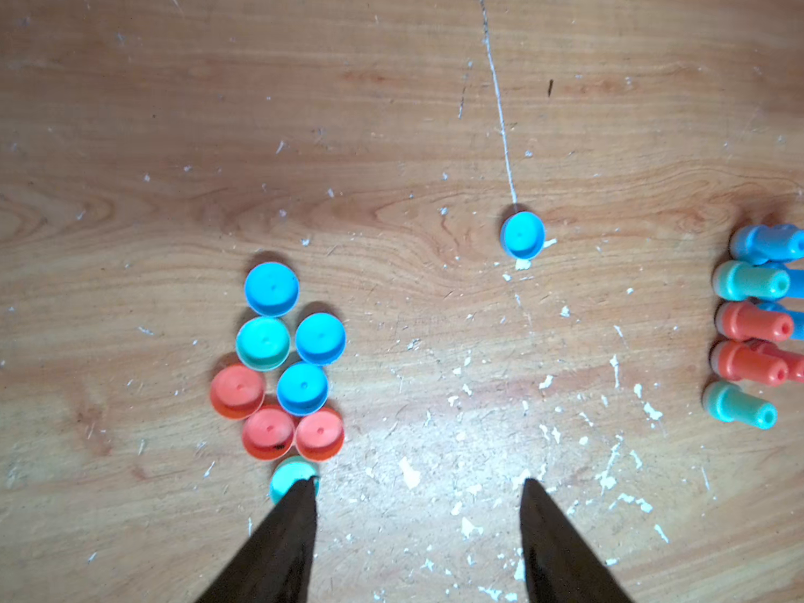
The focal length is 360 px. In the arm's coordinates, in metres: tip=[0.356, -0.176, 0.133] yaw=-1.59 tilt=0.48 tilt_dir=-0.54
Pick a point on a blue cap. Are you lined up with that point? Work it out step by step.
Blue cap: pixel (270, 285)
Where the gripper would land: (363, 375)
Offset right in the image ≈ -0.048 m
Offset up in the image ≈ 0.049 m
Image right, in the arm's axes = (cos(yaw), sin(yaw)) = (cos(-1.59), sin(-1.59)) = (-0.019, -1.000)
Image up, in the arm's axes = (-sin(yaw), cos(yaw)) = (1.000, -0.019)
Move = offset right × image right + offset up × image up = -0.048 × (-0.019, -1.000) + 0.049 × (1.000, -0.019) = (0.050, 0.047) m
New position = tip + move = (0.356, -0.176) + (0.050, 0.047) = (0.406, -0.129) m
Length of the move = √(0.050² + 0.047²) = 0.069 m
Lined up (within 0.02 m)? 0.069 ≥ 0.02, so no
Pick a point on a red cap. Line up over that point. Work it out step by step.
Red cap: pixel (238, 384)
Where the gripper would land: (363, 375)
Offset right in the image ≈ -0.066 m
Offset up in the image ≈ 0.001 m
Image right, in the arm's axes = (cos(yaw), sin(yaw)) = (cos(-1.59), sin(-1.59)) = (-0.019, -1.000)
Image up, in the arm's axes = (-sin(yaw), cos(yaw)) = (1.000, -0.019)
Move = offset right × image right + offset up × image up = -0.066 × (-0.019, -1.000) + 0.001 × (1.000, -0.019) = (0.002, 0.066) m
New position = tip + move = (0.356, -0.176) + (0.002, 0.066) = (0.358, -0.110) m
Length of the move = √(0.002² + 0.066²) = 0.066 m
Lined up already (within 0.02 m)? 0.066 ≥ 0.02, so no
